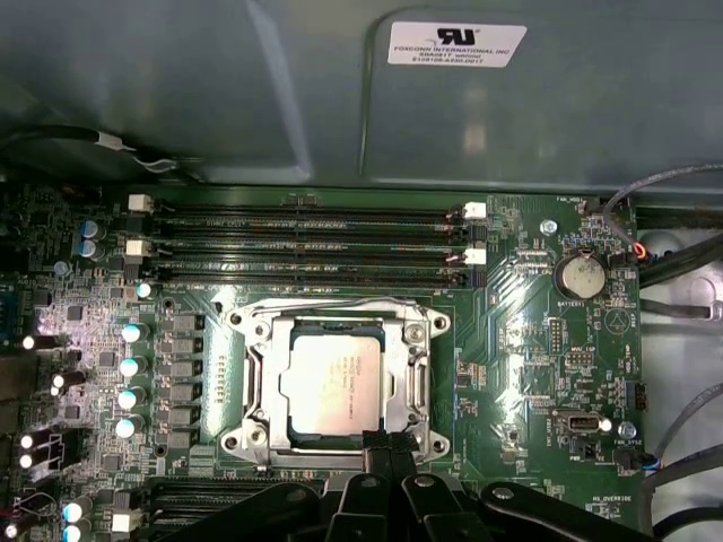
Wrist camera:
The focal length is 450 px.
1. How far would I have to move to get from the cpu cover near (411, 381) to pixel (277, 505) in a straight line (m)? Round it.
0.11m
2. The cpu cover near (411, 381) — depth (m)? Round it.
0.20m
3. Range to pixel (153, 224) (m)? Round it.
0.20m
4. From where this photo was taken, how far away is pixel (87, 490) (m)? Round it.
0.20m
